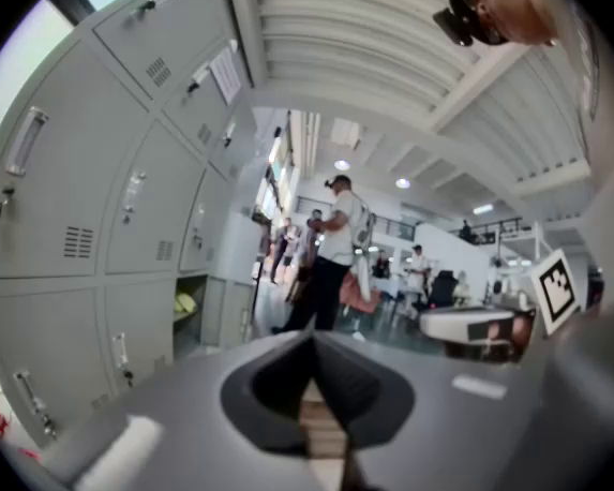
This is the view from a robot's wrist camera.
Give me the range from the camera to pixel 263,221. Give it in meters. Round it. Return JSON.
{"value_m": 2.6}
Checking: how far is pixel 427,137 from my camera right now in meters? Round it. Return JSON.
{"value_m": 1.3}
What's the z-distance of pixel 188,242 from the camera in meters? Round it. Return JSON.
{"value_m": 0.5}
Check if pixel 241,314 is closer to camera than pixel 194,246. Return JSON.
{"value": false}
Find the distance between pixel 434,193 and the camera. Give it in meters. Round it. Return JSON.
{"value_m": 5.6}
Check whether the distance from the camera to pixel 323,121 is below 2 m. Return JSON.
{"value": false}
